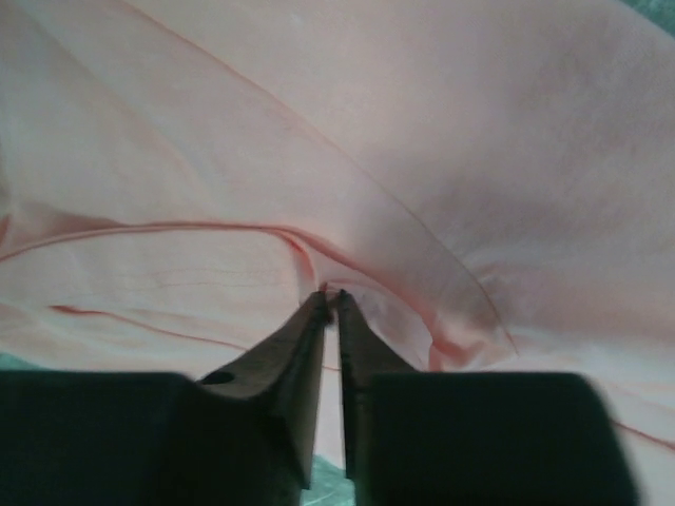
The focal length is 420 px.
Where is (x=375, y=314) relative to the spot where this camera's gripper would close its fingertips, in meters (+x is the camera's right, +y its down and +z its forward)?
(0.017, 0.006, 0.013)

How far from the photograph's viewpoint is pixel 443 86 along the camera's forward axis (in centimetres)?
12.2

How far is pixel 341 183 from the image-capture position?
0.463 ft

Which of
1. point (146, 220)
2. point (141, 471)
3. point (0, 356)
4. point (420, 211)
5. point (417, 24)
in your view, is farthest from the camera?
point (0, 356)

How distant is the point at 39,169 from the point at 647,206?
0.717ft

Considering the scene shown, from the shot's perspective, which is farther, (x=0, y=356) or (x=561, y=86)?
(x=0, y=356)

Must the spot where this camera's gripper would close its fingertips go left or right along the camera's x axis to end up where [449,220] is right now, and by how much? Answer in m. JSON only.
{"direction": "right", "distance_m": 0.041}

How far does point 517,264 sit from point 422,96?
68mm

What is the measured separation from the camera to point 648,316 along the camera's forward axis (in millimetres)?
156

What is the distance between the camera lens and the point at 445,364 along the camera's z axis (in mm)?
169

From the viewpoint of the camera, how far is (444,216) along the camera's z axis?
0.141 meters

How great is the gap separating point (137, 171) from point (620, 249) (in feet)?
0.578

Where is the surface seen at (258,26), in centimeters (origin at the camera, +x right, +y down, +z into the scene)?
(-2.5, -6.5, 12.0)

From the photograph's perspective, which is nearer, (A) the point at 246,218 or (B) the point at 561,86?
(B) the point at 561,86

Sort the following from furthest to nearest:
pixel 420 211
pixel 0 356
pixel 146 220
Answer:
pixel 0 356 → pixel 146 220 → pixel 420 211

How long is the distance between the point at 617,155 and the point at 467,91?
2.07 inches

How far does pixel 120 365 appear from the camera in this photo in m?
0.212

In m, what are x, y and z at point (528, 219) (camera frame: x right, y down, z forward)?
(0.062, -0.010, 0.140)

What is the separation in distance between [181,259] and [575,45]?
0.152 m

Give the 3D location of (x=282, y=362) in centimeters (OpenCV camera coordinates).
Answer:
(-1.3, 2.3, 8.7)

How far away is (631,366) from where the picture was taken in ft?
0.555

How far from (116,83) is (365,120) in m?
0.081

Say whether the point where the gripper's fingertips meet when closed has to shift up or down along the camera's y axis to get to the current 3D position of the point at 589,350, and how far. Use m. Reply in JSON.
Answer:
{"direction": "down", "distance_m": 0.022}

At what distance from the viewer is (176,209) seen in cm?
15.8

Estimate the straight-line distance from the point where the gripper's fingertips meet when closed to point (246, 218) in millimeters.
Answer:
44

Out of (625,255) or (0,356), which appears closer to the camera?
(625,255)

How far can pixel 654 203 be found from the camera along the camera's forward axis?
0.134 meters
